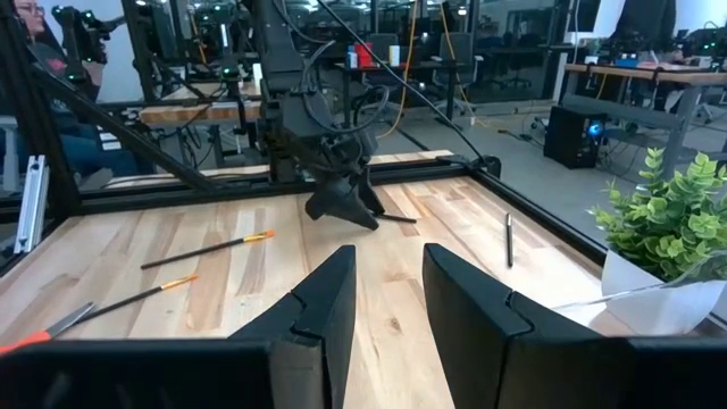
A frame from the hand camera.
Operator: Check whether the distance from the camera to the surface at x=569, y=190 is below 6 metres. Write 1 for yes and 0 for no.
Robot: 1
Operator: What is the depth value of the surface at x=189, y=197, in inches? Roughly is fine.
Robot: About 25 inches from the camera.
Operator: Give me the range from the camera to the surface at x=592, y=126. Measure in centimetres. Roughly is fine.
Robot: That's 311 centimetres.
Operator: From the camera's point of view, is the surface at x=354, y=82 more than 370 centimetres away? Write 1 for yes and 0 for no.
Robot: 1
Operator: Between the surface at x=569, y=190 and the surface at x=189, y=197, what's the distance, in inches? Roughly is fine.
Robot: Estimated: 111 inches.
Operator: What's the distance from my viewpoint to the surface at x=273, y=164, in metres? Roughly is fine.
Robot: The depth is 0.67 metres.
